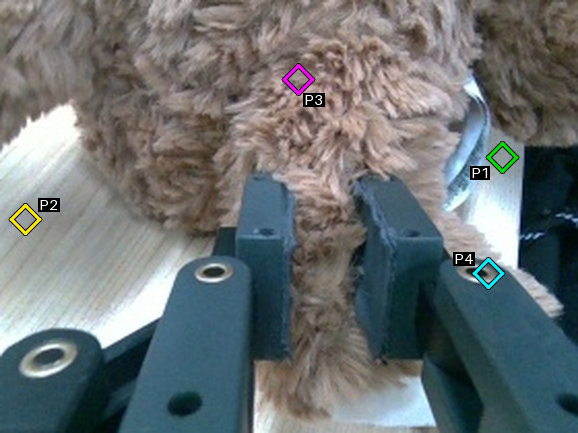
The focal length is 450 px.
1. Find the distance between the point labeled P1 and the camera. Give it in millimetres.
199
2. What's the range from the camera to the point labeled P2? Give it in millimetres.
155
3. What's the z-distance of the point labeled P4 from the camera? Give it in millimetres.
74
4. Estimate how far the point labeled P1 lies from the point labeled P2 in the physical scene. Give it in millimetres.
194
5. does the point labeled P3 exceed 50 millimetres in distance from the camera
yes
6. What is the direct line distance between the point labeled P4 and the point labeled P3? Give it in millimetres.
56
